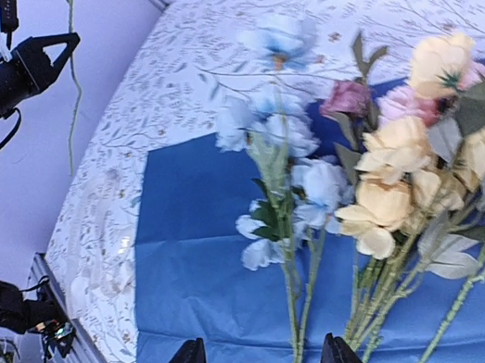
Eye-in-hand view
Alignment check: must the yellow flower at 440,56 move left or right in the picture to be in line with the fixed gripper?
left

which direction does the pale blue flower at 236,118 need to be dragged to reach the yellow flower at 440,56, right or left?
right

The yellow flower at 440,56 stays where it is. Does the pale blue flower at 236,118 need to move up or down in the image to get there?
up

